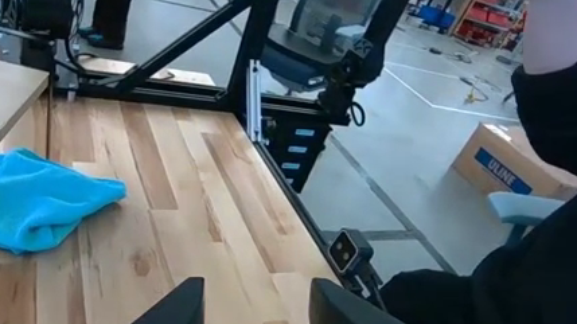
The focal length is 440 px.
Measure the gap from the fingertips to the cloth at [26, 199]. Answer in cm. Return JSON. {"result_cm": 43.7}
